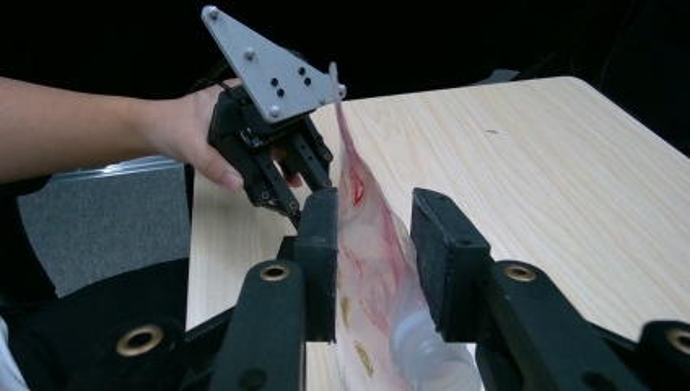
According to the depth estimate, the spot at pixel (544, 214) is 375mm from the camera.
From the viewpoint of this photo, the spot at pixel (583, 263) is 335mm away.
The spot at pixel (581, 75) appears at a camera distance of 1316mm.
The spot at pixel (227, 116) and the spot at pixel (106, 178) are 1300mm apart.
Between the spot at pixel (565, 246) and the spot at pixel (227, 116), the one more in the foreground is the spot at pixel (227, 116).
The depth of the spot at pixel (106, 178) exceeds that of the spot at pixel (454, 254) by 1205mm.
